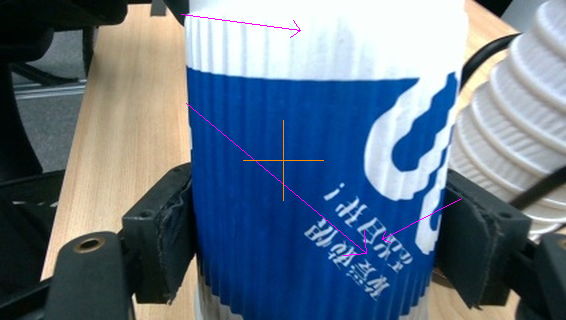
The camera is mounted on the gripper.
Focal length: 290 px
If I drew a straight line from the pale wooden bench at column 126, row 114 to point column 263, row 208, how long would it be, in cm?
roughly 26.7 centimetres
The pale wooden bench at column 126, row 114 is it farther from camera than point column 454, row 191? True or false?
true
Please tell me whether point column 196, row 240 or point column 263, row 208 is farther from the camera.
The more distant is point column 196, row 240.
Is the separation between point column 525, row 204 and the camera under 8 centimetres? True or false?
false
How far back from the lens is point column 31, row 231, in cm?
Around 26.2 centimetres.
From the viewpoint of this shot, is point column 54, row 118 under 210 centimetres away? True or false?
true
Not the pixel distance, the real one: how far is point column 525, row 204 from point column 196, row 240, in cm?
I get 15.0 centimetres.
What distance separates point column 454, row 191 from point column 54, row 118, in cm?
Close to 133.1 centimetres.
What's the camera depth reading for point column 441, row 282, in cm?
It's about 19.4 centimetres away.
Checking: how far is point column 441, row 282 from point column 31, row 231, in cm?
Approximately 34.3 centimetres.
